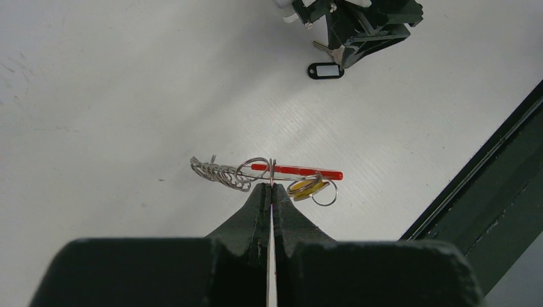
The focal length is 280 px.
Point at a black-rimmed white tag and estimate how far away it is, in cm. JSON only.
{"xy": [321, 70], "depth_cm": 35.9}
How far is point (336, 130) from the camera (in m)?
0.362
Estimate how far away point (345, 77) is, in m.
0.365
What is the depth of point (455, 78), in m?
0.389
